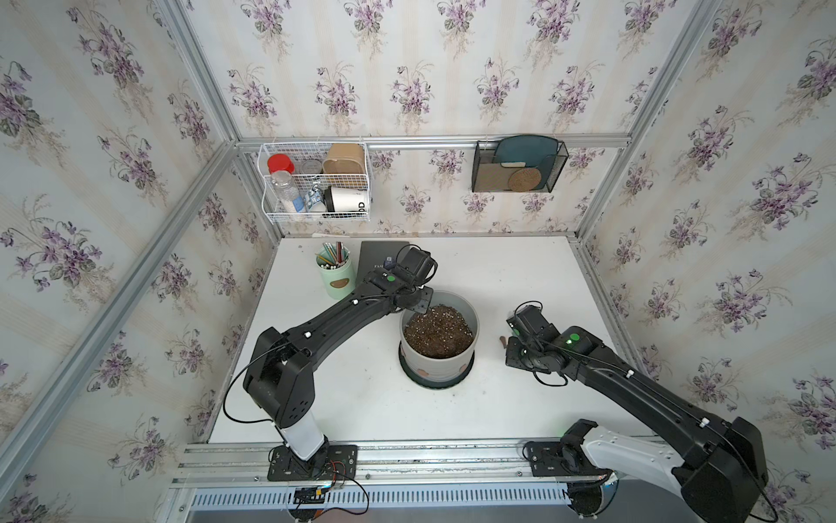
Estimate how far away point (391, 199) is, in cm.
115.7
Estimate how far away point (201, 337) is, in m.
0.829
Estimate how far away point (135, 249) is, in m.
0.648
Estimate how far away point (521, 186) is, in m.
1.010
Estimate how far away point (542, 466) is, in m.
0.735
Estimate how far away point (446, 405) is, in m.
0.834
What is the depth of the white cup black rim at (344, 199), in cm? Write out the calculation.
Real size ≈ 12.5 cm
Edge pixels: (323, 199), (366, 199)
Apparent size = 366 - 323 = 43 px
Focal length ≈ 320 px
Distance from the camera = focal length * real size / apparent size = 320 * 12.5 / 43 = 93.0 cm
